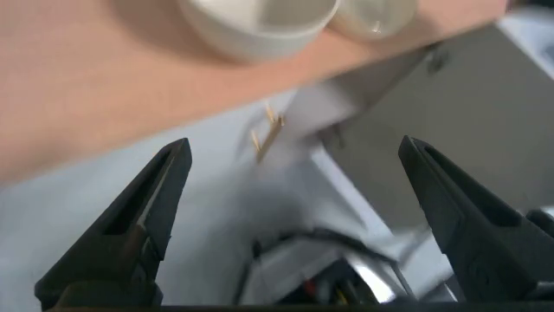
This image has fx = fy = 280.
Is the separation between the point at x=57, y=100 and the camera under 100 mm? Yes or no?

no

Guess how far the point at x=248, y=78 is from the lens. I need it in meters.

0.255

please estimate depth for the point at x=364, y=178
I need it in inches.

37.8

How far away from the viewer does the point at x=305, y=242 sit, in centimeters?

78.1

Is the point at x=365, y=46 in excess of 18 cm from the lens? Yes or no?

yes

